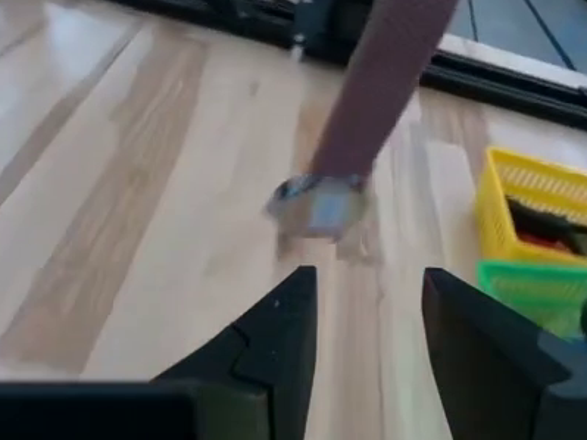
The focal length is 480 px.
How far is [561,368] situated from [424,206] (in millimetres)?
357

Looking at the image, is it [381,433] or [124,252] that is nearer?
[381,433]

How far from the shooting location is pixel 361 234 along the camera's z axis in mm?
369

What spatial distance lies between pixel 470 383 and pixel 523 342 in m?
0.014

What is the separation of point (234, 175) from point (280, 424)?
1.067ft

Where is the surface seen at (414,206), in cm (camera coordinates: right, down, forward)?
(10.3, -1.1, 40.4)

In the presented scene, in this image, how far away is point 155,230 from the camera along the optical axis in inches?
12.99

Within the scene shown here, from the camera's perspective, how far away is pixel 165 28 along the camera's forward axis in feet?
1.684

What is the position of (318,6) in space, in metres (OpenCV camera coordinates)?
(0.030, -0.253, 0.560)

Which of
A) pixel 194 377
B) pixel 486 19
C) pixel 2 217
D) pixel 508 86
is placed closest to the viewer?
pixel 194 377

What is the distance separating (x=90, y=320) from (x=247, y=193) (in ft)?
0.476

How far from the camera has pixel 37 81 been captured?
1.340 ft

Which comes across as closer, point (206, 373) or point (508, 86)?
point (206, 373)

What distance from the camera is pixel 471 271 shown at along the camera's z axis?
0.367 metres

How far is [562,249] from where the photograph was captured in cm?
38.4

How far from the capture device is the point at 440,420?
27.9 cm

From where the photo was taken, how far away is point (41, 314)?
0.274 metres

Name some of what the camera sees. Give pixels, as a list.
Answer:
- small metal clasp (324, 206)
